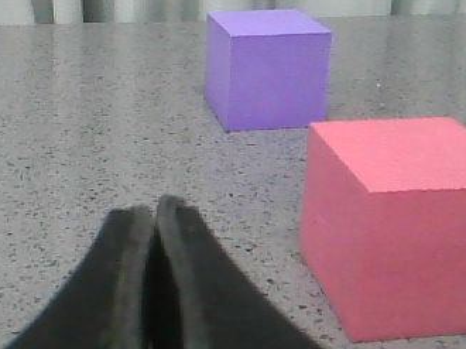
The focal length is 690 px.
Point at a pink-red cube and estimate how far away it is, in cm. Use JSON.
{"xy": [418, 219], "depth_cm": 23.3}
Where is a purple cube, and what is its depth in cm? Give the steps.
Pixel: (267, 54)
Edges: (206, 69), (328, 69)
Apparent size = 328 - 206 = 122 px
True size ~ 7.7 cm
Distance = focal length * true size / apparent size = 690 * 7.7 / 122 = 43.5 cm
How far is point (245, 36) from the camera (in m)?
0.398
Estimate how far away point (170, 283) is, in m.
0.099
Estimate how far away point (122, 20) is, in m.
0.663
